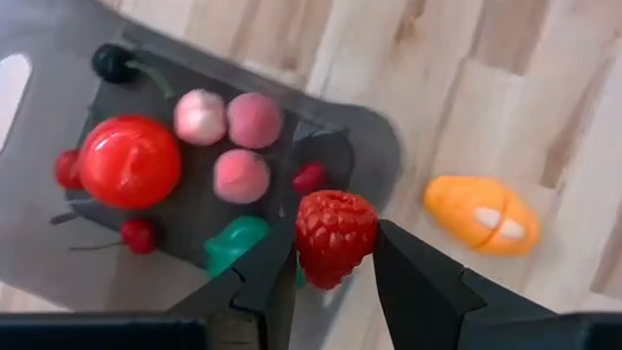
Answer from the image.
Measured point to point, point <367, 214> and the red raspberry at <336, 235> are 1.2 cm apart.
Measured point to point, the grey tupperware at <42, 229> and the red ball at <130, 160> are 10.8 cm apart.
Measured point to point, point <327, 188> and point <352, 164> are 2.3 cm apart.
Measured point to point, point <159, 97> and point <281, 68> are 8.2 cm apart.
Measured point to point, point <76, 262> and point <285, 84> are 18.8 cm apart.
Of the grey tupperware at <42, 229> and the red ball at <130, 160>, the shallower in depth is the red ball.
